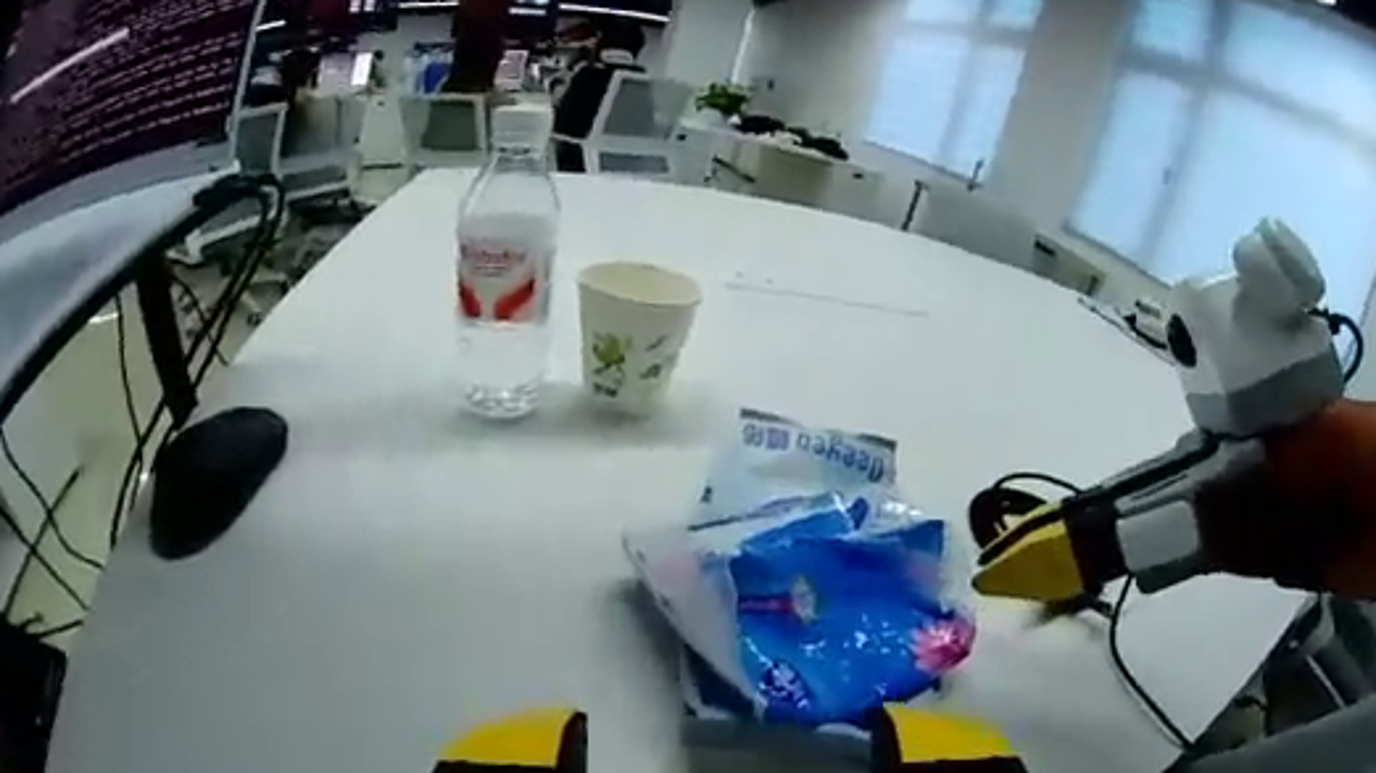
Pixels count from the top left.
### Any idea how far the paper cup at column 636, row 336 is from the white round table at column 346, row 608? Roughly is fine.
20 cm.

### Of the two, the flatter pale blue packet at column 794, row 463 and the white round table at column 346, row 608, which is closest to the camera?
The white round table.

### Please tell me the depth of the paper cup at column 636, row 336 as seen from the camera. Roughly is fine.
30 cm.

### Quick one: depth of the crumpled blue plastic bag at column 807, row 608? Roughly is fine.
21 cm.

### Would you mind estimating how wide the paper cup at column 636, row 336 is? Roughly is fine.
6 cm.

